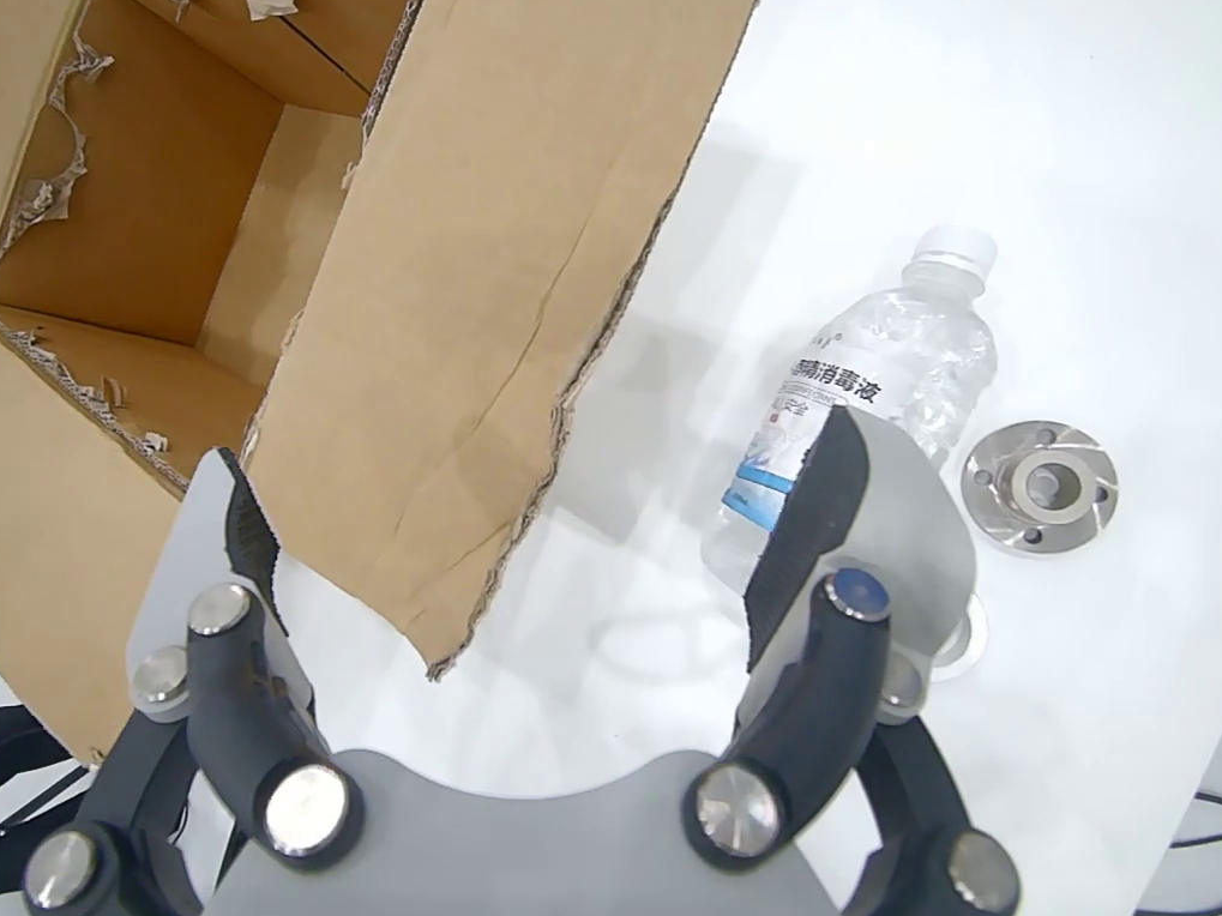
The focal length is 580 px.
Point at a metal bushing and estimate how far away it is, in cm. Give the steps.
Position in the image: (1039, 483)
Opposite edges: (1039, 421), (1039, 553)
Size in pixels = 553 − 421 = 132 px
Physical size ≈ 5.6 cm
Depth = focal length × physical size ÷ size in pixels = 580 × 5.6 ÷ 132 = 24.6 cm
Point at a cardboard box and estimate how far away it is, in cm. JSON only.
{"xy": [287, 242], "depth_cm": 45.9}
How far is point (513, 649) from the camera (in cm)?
33.9
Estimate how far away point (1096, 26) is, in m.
0.249
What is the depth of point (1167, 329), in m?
0.226
